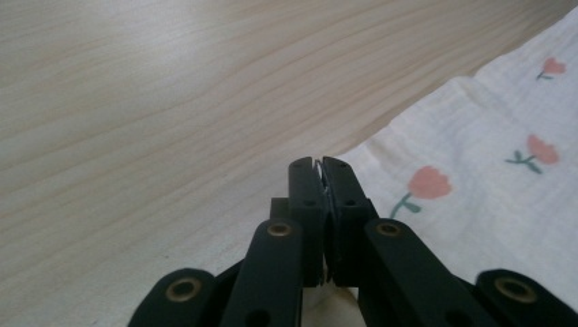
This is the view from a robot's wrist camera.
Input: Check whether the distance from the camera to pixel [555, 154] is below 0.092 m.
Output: no
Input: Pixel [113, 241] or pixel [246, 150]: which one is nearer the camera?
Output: pixel [113, 241]
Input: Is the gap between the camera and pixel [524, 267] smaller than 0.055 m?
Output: no
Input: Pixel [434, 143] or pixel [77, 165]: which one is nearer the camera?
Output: pixel [77, 165]
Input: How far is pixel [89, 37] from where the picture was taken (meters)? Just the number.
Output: 0.140
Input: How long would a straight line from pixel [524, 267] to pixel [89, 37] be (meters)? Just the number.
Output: 0.218
